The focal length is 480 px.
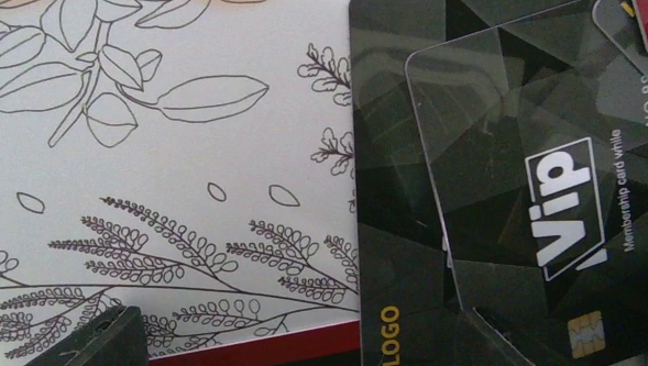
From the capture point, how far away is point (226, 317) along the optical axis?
0.327 ft

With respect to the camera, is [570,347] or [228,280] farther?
[570,347]

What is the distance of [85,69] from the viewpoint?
0.263 feet

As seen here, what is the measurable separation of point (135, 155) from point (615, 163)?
0.326 ft

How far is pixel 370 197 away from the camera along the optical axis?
0.098 m

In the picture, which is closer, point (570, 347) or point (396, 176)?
point (396, 176)

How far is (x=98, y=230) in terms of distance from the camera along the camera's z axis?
0.292ft

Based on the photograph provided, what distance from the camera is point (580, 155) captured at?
0.104 meters

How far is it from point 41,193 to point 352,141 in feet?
0.195

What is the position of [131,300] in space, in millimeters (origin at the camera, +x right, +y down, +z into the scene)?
(-39, 24, 95)

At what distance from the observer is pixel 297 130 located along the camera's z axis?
91 millimetres

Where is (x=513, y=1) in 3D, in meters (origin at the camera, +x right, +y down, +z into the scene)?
(0.036, -0.035, 0.092)

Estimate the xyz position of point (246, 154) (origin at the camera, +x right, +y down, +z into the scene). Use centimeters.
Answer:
(-1.5, -0.6, 9.0)

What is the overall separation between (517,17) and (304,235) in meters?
0.060

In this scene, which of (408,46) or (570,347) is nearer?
(408,46)

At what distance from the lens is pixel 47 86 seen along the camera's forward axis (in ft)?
0.261

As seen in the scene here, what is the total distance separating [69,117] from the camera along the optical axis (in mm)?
82

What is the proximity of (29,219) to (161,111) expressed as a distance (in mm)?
32

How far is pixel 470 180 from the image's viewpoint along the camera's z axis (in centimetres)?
10.0

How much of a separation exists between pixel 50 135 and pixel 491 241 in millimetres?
91

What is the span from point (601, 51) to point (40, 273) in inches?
4.70
